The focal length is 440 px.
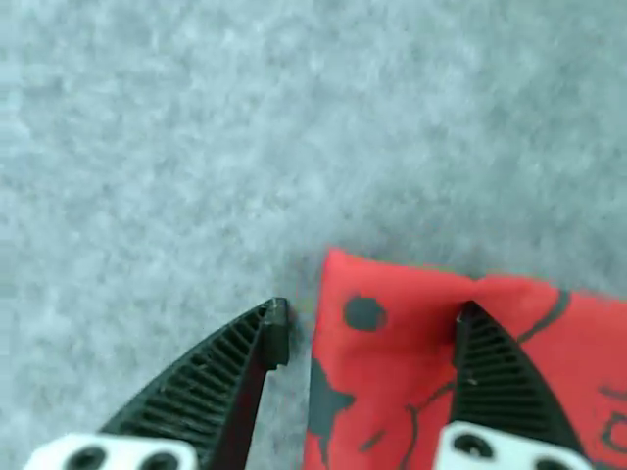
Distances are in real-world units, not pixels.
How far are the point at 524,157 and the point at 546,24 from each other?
0.032 metres

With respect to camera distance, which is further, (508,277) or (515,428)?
(508,277)

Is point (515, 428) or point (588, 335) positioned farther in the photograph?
point (588, 335)

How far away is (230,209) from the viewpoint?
4.59 inches

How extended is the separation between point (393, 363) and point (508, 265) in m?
0.041

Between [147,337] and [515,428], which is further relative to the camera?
[147,337]

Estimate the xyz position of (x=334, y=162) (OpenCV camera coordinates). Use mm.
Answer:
(8, -18, 115)

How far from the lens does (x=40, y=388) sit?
12.5 centimetres

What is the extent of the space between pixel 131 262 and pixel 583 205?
0.121m

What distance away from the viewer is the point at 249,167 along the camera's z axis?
115 millimetres

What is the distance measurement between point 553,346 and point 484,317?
2.6 centimetres

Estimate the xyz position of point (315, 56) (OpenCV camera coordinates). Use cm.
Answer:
(0.3, -4.3, 11.0)

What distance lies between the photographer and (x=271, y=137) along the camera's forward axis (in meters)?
0.113

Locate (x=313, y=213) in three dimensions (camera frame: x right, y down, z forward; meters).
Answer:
(0.003, -0.004, 0.117)

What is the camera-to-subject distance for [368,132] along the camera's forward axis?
11.4cm

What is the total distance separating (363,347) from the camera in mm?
113

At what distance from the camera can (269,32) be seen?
0.108 m

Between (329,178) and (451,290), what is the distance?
0.042 m

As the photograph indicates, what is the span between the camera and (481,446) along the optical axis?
7.3 cm

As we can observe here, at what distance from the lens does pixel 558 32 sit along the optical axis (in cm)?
11.0

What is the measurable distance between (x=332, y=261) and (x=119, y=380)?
6.9 centimetres
